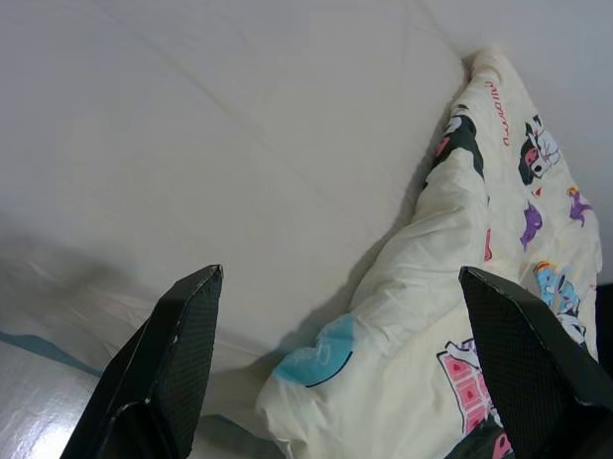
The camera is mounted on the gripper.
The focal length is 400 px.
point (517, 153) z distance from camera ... 844 millimetres
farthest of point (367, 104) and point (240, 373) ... point (367, 104)
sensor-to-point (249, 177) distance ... 384 millimetres
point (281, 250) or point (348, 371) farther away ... point (281, 250)
